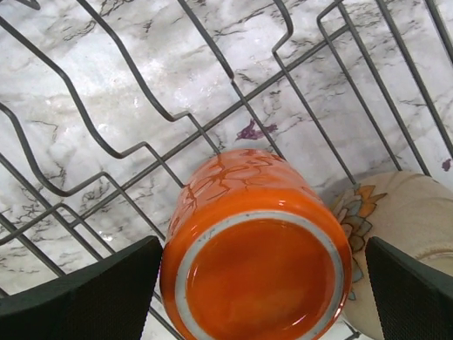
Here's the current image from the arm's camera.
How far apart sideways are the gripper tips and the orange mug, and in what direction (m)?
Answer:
left by 0.003 m
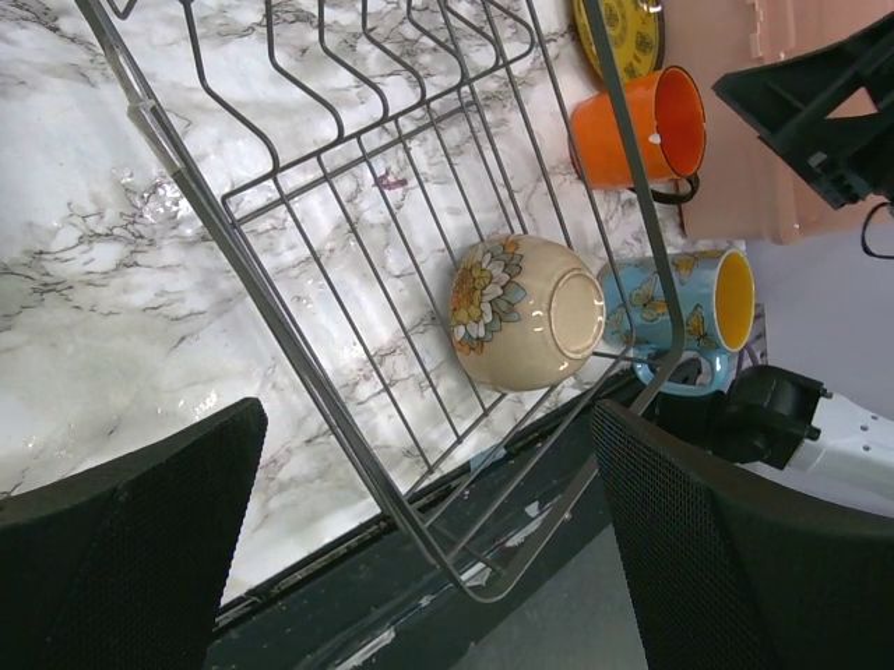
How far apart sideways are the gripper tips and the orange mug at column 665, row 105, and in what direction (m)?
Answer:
right by 0.189 m
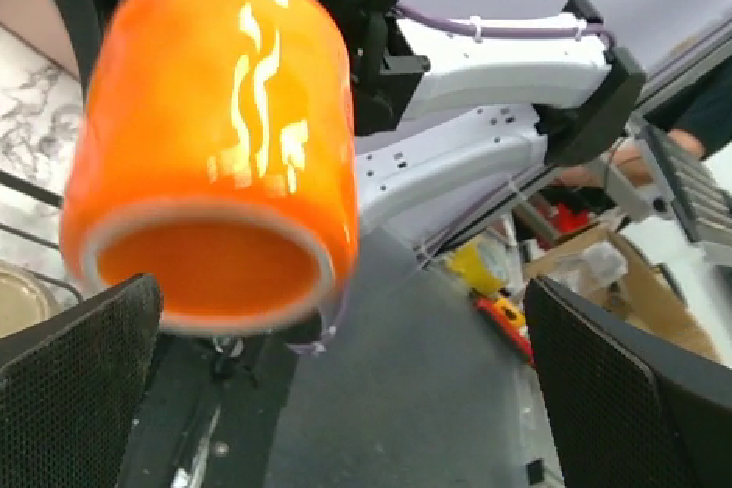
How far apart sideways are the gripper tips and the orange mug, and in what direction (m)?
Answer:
left by 0.031 m
